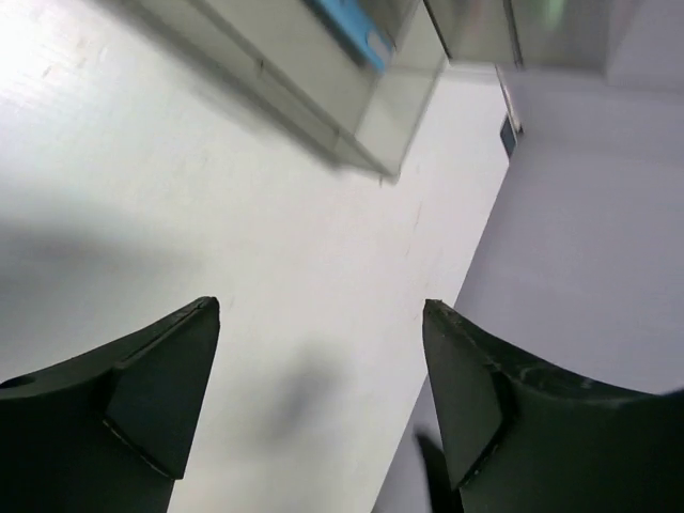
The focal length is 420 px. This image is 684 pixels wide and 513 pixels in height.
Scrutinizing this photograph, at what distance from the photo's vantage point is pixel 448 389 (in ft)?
0.375

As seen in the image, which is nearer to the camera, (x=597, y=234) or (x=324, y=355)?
(x=324, y=355)

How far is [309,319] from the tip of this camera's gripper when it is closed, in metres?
0.227

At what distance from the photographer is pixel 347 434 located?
0.533 metres

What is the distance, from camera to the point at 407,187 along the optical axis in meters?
0.441

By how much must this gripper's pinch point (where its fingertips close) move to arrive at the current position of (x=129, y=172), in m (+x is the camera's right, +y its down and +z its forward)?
(-0.094, -0.060, 0.054)

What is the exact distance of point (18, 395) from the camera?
0.062 metres

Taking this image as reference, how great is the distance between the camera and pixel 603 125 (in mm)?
599

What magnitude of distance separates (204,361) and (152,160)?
4.85 inches

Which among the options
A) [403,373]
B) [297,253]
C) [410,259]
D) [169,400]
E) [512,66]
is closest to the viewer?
[169,400]

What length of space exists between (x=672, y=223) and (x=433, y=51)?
1.847 feet

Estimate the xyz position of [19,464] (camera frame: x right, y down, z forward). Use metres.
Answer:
(-0.045, 0.029, 0.059)

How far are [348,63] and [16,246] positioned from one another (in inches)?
9.34

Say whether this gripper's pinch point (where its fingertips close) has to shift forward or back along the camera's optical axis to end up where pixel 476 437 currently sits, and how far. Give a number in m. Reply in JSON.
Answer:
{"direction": "back", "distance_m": 0.058}

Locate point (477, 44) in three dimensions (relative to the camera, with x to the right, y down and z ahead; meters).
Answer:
(0.091, -0.138, 0.265)

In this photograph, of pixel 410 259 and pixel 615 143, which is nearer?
pixel 410 259

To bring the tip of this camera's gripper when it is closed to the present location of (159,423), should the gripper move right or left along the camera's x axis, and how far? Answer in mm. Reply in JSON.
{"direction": "left", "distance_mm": 37}

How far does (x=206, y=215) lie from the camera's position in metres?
0.249

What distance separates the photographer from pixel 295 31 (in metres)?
0.256

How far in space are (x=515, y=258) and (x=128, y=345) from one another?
0.737m

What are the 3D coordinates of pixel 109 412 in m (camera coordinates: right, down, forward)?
(-0.043, 0.029, 0.079)

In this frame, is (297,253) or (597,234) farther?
(597,234)

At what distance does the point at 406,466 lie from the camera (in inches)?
29.44

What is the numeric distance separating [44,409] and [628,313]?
29.98 inches

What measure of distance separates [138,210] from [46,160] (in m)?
0.047

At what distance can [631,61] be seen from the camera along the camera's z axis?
0.455 meters

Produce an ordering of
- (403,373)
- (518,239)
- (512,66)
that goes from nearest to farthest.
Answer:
1. (512,66)
2. (403,373)
3. (518,239)
